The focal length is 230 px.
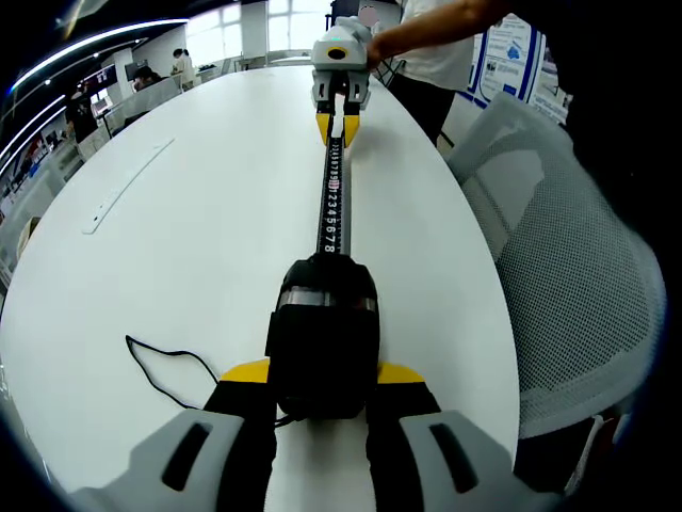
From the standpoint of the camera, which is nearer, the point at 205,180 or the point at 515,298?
the point at 515,298

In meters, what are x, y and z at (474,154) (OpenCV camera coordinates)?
(0.254, -0.185, 0.307)

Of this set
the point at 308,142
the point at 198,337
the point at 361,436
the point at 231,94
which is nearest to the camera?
the point at 361,436

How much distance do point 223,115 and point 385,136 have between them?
16.09 inches

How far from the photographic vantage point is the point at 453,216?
251mm

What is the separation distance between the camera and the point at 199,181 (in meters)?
0.26

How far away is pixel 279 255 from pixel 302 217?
5.2 centimetres

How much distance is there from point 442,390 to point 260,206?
0.25 m

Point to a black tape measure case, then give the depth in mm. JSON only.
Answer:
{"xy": [322, 332], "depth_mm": 83}

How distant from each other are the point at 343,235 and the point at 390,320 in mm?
89

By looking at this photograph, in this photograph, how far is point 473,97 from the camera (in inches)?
58.70

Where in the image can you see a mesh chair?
[554, 257]

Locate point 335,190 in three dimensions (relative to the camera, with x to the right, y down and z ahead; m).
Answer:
(0.004, -0.076, 0.243)

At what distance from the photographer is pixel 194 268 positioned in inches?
7.28

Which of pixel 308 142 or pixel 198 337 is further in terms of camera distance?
pixel 308 142

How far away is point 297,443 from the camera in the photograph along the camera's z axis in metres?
0.11

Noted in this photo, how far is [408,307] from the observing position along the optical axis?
17.7cm

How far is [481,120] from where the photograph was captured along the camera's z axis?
0.27 meters

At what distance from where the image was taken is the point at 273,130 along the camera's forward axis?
36.4cm
